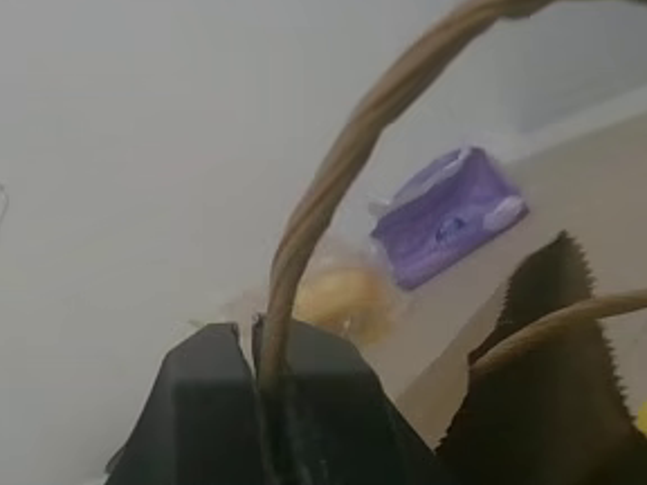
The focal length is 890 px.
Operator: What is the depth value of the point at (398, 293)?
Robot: 72.2 cm.
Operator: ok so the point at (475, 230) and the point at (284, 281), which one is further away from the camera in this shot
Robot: The point at (475, 230).
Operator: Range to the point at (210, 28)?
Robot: 84.1 cm.
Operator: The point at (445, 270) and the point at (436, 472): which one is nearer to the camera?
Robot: The point at (436, 472).
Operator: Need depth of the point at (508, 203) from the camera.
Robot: 73.8 cm.
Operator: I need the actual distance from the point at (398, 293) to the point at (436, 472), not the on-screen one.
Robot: 65.5 cm.
